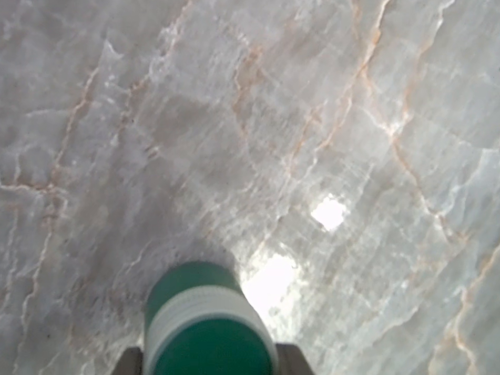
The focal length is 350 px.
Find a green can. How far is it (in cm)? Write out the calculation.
Pixel: (210, 364)
Edge pixels: (144, 355), (276, 355)
Size in pixels = 276 − 144 = 132 px
True size ≈ 3.0 cm
Depth = focal length × true size ÷ size in pixels = 350 × 3.0 ÷ 132 = 8.0 cm
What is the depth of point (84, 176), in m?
0.105
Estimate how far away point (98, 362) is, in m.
0.111
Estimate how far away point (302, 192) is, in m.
0.117
